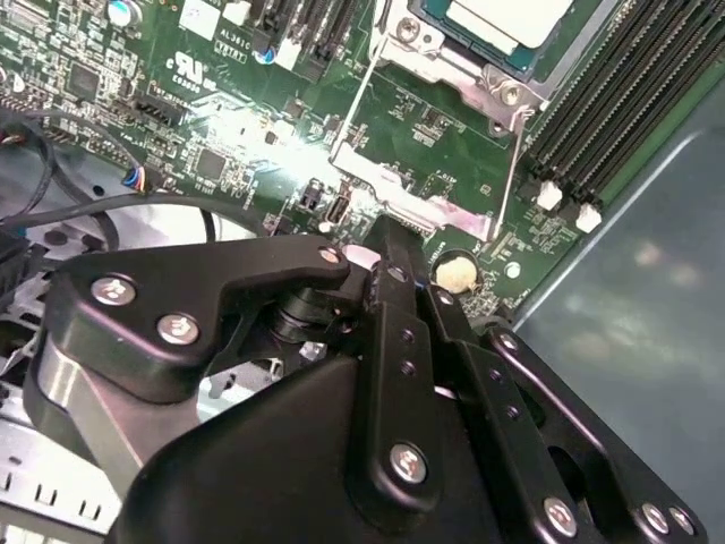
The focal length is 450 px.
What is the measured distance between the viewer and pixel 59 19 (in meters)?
0.17

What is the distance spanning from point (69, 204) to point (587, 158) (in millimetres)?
233

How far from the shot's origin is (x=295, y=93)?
18.2 centimetres

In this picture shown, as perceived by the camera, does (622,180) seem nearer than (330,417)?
No

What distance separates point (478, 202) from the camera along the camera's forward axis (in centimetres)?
20.2

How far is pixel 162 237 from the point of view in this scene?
0.23m

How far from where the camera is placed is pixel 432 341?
0.11 m

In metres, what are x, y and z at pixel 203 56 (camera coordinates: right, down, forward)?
(-0.062, -0.084, 0.177)

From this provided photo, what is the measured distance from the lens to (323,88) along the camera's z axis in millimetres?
181

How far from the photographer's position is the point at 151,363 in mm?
65

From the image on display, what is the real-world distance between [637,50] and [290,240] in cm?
15.2

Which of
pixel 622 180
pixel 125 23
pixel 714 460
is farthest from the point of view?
pixel 714 460

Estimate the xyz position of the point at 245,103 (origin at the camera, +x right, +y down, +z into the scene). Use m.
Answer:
(-0.048, -0.068, 0.185)

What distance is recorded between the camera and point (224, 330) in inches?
3.73

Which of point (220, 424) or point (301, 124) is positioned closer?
point (220, 424)

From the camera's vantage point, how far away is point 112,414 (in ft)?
0.21

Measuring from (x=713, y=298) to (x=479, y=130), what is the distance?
0.390 feet

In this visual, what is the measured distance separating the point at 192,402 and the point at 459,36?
155mm

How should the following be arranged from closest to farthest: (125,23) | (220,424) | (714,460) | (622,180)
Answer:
(220,424), (125,23), (622,180), (714,460)

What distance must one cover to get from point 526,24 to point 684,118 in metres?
0.08

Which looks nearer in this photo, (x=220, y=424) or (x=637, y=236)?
(x=220, y=424)

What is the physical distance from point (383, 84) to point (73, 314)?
5.84 inches

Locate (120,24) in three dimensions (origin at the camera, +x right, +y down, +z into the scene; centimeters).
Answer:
(-8.9, -9.0, 16.4)
